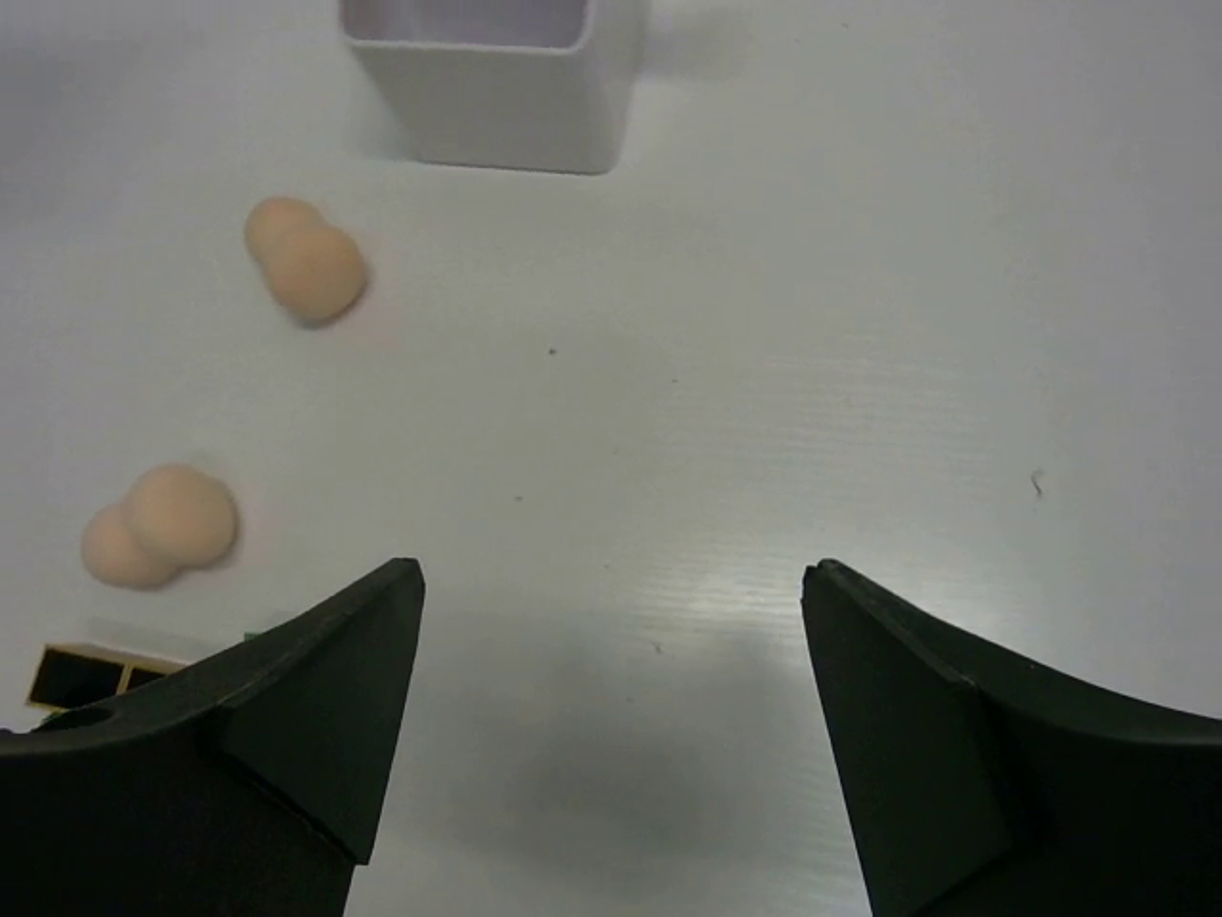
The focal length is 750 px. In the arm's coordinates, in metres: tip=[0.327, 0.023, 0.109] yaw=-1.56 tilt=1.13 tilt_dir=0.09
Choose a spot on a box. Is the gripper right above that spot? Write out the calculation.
Box: at (501, 86)
Going straight down, the gripper lands at: (670, 621)
Gap right in the image ≈ -0.052 m
Gap up in the image ≈ 0.189 m
Image right, in the arm's axes = (cos(yaw), sin(yaw)) = (cos(-1.56), sin(-1.56)) = (0.011, -1.000)
Image up, in the arm's axes = (-sin(yaw), cos(yaw)) = (1.000, 0.011)
Move = gap right × image right + gap up × image up = -0.052 × (0.011, -1.000) + 0.189 × (1.000, 0.011) = (0.188, 0.054) m
Goal = tip + move = (0.327, 0.023) + (0.188, 0.054) = (0.515, 0.077) m
Length of the move = √(0.188² + 0.054²) = 0.196 m
Lined up (within 0.02 m)? 0.196 ≥ 0.02, so no
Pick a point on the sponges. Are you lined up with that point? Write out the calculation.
Sponges: at (163, 520)
Going straight down, the gripper lands at: (670, 621)
Gap right in the image ≈ -0.179 m
Gap up in the image ≈ 0.036 m
Image right, in the arm's axes = (cos(yaw), sin(yaw)) = (cos(-1.56), sin(-1.56)) = (0.011, -1.000)
Image up, in the arm's axes = (-sin(yaw), cos(yaw)) = (1.000, 0.011)
Move = gap right × image right + gap up × image up = -0.179 × (0.011, -1.000) + 0.036 × (1.000, 0.011) = (0.034, 0.179) m
Goal = tip + move = (0.327, 0.023) + (0.034, 0.179) = (0.361, 0.202) m
Length of the move = √(0.034² + 0.179²) = 0.182 m
Lined up (within 0.02 m)? 0.182 ≥ 0.02, so no
